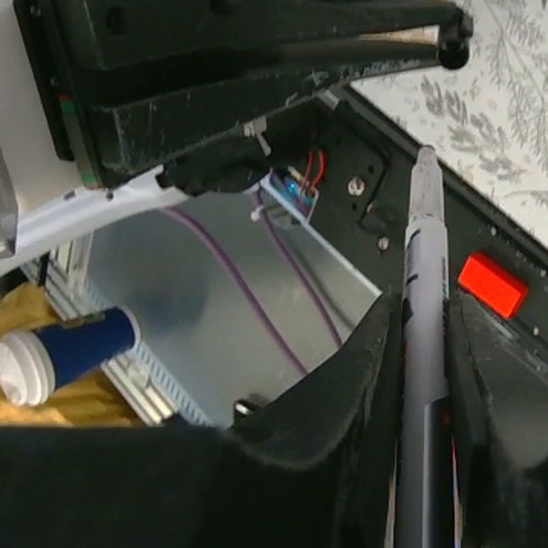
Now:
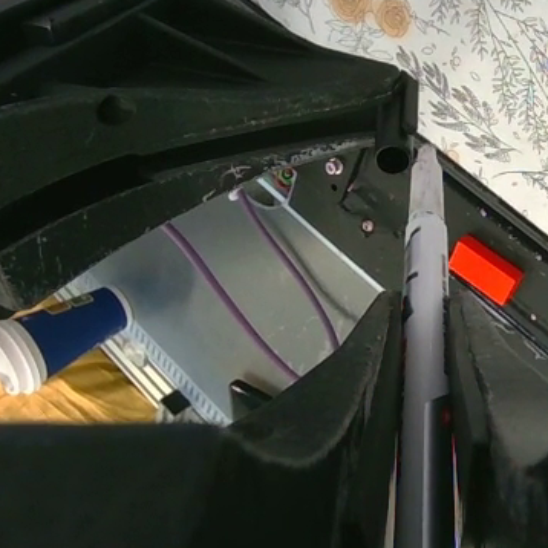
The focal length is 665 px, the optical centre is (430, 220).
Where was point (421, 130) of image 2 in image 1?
[440, 154]
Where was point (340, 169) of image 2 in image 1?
[361, 188]
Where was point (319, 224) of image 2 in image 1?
[336, 242]
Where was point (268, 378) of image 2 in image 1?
[272, 398]
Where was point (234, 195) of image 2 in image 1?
[256, 214]
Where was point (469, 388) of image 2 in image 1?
on the gripper
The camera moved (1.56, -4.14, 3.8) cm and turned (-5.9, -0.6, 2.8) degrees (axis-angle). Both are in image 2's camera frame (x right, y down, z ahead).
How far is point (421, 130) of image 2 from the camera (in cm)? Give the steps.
Match in image 1: (440, 154)
Lens distortion: small
Corrected for the turn = (440, 154) rotated by (5.9, 0.6, -2.8) degrees = (442, 83)
Disparity in y = 83 - 130 = -47 px
Pixels from centre = 83 - 220 = -137 px
Depth = (focal length * move down - pixels from centre * move ahead) / disparity = (665 * (-4.14) - (-137) * 3.8) / (-47) = (-2753.1 - (-520.6)) / (-47) = -2232.5 / (-47) = 47.5 cm
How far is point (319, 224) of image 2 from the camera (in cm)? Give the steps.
Match in image 1: (336, 242)
Lens distortion: small
Corrected for the turn = (336, 242) rotated by (5.9, 0.6, -2.8) degrees = (342, 178)
Disparity in y = 178 - 224 = -46 px
Pixels from centre = 178 - 220 = -42 px
Depth = (focal length * move down - pixels from centre * move ahead) / disparity = (665 * (-4.14) - (-42) * 3.8) / (-46) = (-2753.1 - (-159.6)) / (-46) = -2593.5 / (-46) = 56.4 cm
